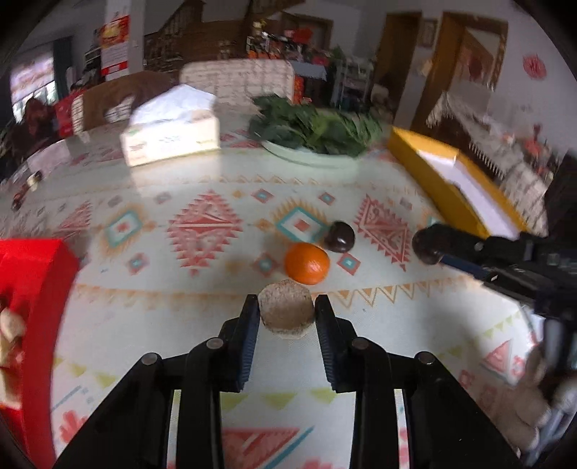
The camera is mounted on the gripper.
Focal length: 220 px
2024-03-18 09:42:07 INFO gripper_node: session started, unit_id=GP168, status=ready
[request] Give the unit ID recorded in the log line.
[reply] GP168
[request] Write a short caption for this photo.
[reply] Gripper over a patterned tablecloth
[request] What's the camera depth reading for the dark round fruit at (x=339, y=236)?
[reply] 178 millimetres
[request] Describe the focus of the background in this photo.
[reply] Soft and blurry
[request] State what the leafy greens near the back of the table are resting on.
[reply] The leafy greens are on a pale plate.
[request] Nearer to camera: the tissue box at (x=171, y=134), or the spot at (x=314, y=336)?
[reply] the spot at (x=314, y=336)
